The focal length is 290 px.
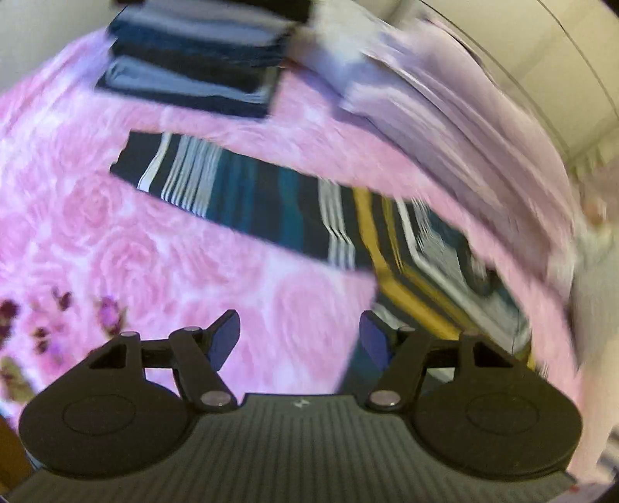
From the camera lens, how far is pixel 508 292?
59.4cm

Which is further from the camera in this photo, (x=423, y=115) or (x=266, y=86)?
(x=423, y=115)

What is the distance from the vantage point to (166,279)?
0.31m

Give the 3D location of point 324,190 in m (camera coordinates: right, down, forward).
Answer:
(0.032, -0.092, 0.470)

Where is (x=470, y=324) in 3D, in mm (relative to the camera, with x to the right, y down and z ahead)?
(327, 155, 486)

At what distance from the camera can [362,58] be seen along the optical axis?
517 mm

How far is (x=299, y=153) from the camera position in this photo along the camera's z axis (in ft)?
1.60

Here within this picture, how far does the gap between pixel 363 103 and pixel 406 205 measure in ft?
0.76

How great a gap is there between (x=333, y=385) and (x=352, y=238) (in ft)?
0.74

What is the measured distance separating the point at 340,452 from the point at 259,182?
0.41 metres

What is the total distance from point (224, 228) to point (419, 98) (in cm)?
48.2

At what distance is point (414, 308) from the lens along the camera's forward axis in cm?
44.3

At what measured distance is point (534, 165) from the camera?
50.4cm

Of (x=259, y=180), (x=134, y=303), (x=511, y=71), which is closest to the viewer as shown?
(x=134, y=303)

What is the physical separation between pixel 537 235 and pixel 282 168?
694 mm

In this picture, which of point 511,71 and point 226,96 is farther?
point 511,71

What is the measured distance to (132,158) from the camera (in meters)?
0.35

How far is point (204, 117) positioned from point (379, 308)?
0.42m

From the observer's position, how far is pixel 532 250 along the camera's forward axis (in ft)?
2.04

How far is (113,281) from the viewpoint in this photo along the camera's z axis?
0.931 feet

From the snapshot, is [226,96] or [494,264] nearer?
[226,96]

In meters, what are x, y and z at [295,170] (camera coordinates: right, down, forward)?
(-0.015, -0.123, 0.460)

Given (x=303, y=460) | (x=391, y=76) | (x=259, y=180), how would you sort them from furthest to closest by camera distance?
1. (x=391, y=76)
2. (x=259, y=180)
3. (x=303, y=460)
